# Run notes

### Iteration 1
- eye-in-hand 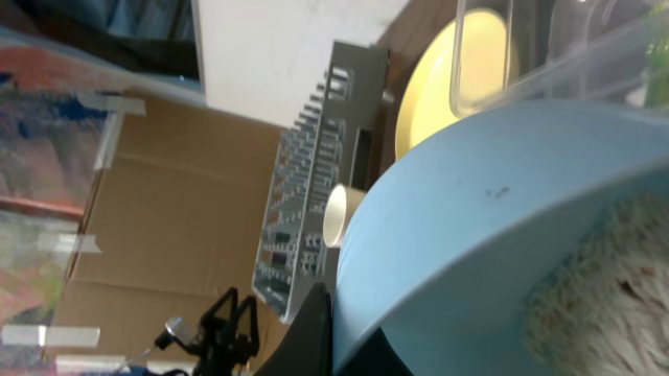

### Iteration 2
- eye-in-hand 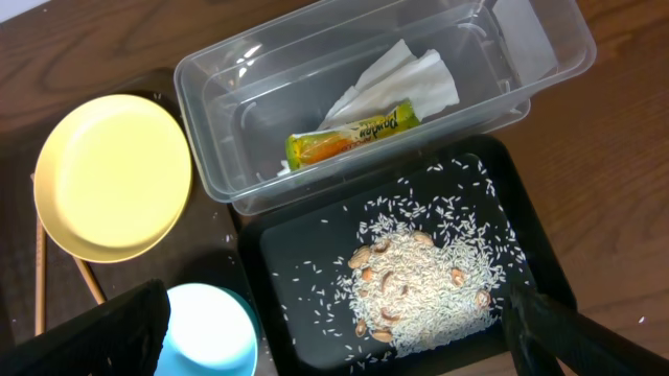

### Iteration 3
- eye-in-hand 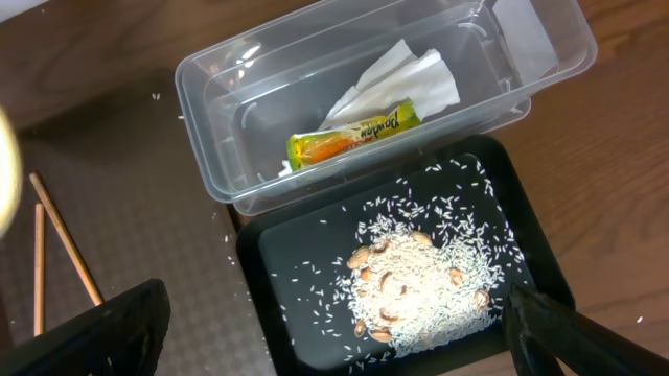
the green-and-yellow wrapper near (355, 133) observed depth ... 13in
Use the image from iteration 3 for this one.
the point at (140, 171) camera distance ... 15in
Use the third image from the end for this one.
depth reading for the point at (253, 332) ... 21in
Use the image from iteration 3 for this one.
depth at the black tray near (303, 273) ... 14in
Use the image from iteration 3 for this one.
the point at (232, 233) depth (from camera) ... 14in
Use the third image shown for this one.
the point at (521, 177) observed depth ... 13in
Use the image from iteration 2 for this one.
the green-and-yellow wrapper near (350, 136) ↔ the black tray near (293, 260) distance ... 6in
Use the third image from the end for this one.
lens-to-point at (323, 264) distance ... 20in
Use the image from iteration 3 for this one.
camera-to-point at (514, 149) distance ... 14in
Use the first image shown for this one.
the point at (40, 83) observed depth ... 40in
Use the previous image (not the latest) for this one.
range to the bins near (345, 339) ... 13in
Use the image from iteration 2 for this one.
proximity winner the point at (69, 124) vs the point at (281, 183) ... The point at (281, 183)
